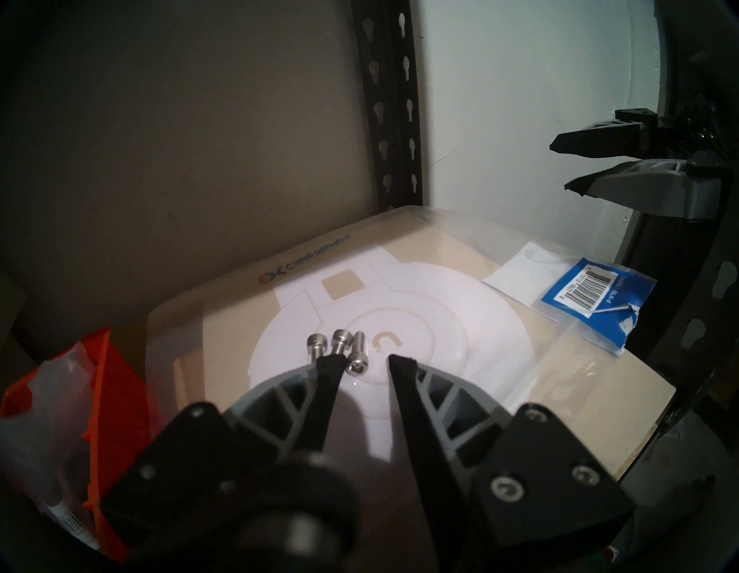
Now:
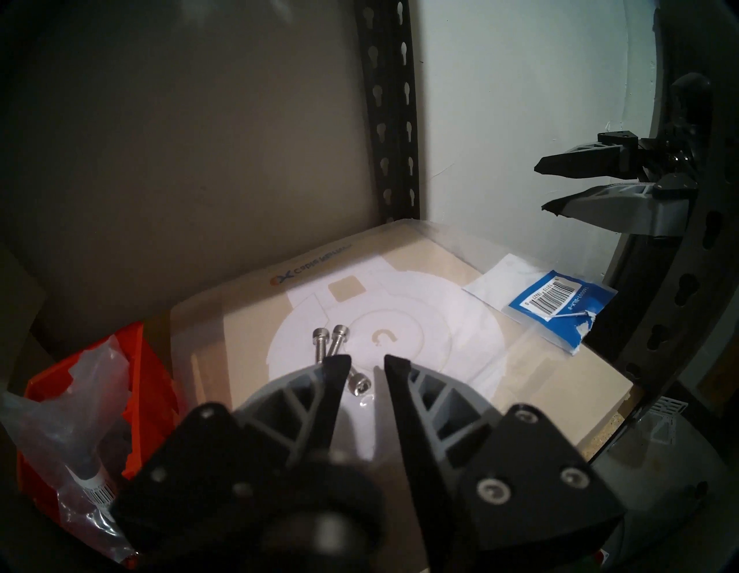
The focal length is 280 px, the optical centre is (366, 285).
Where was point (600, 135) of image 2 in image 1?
[617, 112]
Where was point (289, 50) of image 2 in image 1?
[276, 26]
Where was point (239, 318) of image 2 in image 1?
[220, 320]
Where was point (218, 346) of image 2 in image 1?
[195, 353]
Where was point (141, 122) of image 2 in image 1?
[118, 109]
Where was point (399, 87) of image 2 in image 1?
[398, 64]
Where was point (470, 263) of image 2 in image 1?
[486, 254]
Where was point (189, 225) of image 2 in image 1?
[172, 219]
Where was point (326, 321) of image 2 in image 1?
[319, 322]
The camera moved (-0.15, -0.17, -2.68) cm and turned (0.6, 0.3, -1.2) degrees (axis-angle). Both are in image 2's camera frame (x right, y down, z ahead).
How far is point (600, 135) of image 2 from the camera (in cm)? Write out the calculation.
In image 1: (617, 112)
Lens distortion: too large to triangulate
Depth by eye ≈ 21.2 cm
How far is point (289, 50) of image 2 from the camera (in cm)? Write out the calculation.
In image 1: (276, 26)
Lens distortion: too large to triangulate
Depth by eye ≈ 22.7 cm
